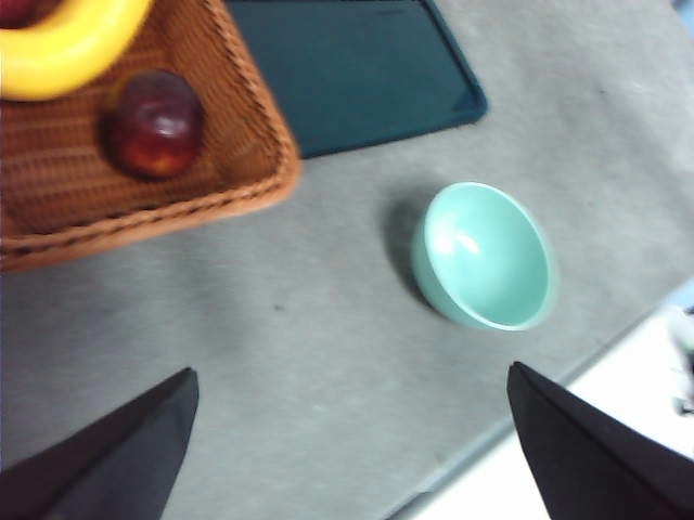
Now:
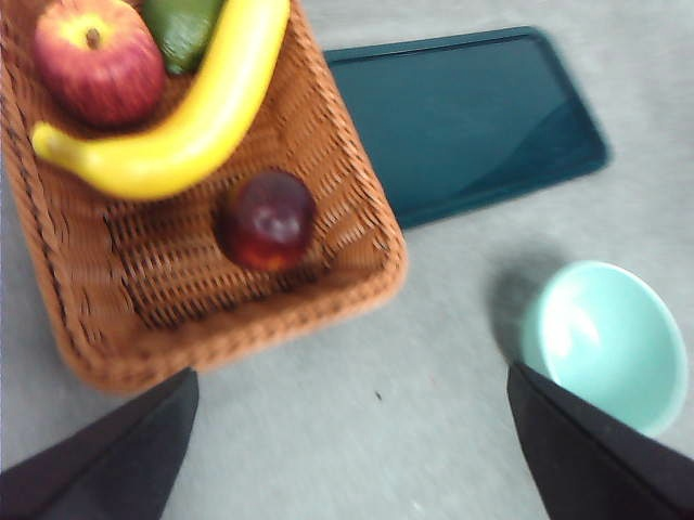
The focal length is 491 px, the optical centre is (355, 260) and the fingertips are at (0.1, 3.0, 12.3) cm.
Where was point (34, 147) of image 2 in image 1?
out of view
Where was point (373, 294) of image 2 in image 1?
[265, 192]
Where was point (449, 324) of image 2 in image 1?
[346, 245]
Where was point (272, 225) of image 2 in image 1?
[158, 120]
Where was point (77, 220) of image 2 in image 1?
out of view
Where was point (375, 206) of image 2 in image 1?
[265, 113]
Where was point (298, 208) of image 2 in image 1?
[186, 106]
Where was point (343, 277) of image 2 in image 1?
[235, 183]
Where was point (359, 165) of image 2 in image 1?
[248, 75]
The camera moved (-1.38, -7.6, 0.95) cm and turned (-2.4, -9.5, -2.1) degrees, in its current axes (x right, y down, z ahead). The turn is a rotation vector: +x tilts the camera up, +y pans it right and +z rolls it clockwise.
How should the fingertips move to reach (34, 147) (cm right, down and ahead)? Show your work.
Same point in image 1: out of view, so can't triangulate
Estimated depth ~ 25.0 cm
Right of the camera ~ -16.2 cm
Down from the camera ~ -5.7 cm
From the fingertips = (right, down, depth) - fingertips = (-16.2, -5.7, 25.0) - (0.1, 3.0, 12.3) = (-16.3, -8.7, 12.7) cm
Between the fingers? no
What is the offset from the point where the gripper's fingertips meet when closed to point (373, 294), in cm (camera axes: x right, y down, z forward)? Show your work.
Same point in image 1: (265, 192)
Lens distortion: small
Corrected for the turn = (265, 192) rotated by (2.4, 9.5, 2.1) degrees = (350, 170)
Parallax in y = 170 - 294 = -124 px
Pixels from centre = 170 - 260 = -90 px
Depth = (focal length * move down - pixels from centre * move ahead) / parallax = (491 * (-7.6) - (-90) * 0.95) / (-124) = (-3731.6 - (-85.5)) / (-124) = -3646.1 / (-124) = 29.4 cm
Right of the camera = (x - centre x) * depth / focal length = (373 - 355) * 29.4 / 491 = 1.1 cm
Down from the camera = (y - centre y) * depth / focal length = (294 - 260) * 29.4 / 491 = 2.0 cm
From the fingertips = (right, down, depth) - fingertips = (1.1, 2.0, 29.4) - (0.1, 3.0, 12.3) = (1.0, -1.0, 17.1) cm
Between the fingers? no
